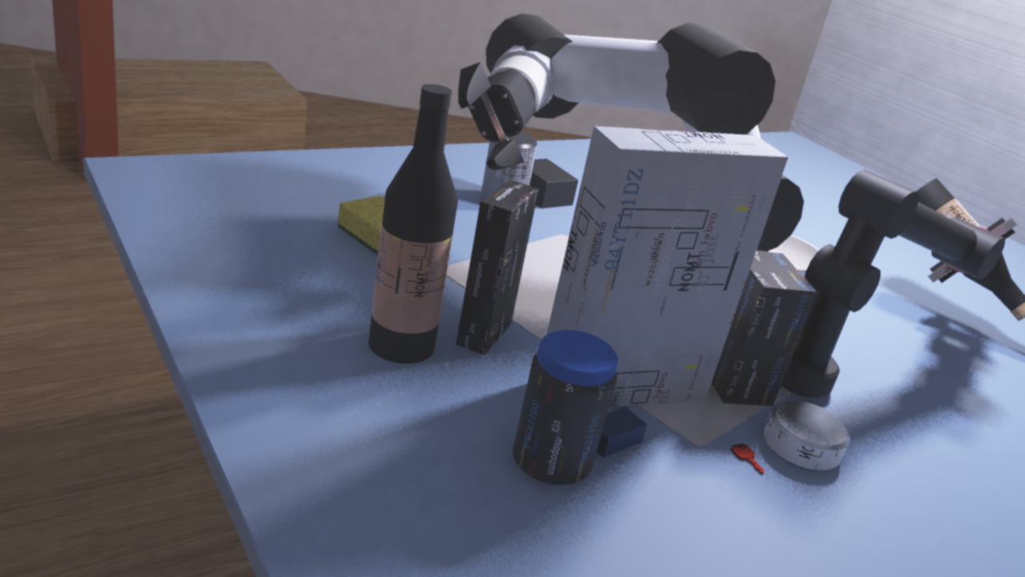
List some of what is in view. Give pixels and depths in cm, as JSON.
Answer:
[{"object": "box", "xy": [763, 332], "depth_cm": 97.6}]

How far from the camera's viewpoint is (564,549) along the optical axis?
0.774m

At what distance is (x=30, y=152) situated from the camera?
2.877m

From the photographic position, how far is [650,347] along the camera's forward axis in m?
0.946

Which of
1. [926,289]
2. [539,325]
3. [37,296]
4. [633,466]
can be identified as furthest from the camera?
[37,296]

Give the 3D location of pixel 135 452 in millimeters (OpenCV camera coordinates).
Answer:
(-752, 327, 1766)

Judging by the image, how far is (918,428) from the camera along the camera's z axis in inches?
41.28

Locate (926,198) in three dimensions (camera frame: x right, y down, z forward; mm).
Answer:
(605, -132, 1294)

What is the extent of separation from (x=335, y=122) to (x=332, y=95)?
341mm

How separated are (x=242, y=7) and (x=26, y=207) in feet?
4.995

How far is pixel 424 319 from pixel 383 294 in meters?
0.052

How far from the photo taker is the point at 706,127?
1.024m

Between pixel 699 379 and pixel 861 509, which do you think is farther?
pixel 699 379

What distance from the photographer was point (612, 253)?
0.865 metres

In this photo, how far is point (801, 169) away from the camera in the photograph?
1.858m

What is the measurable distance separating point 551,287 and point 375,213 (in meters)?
0.262

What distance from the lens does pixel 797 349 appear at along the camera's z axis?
41.87 inches

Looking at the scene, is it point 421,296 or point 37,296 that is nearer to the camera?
point 421,296
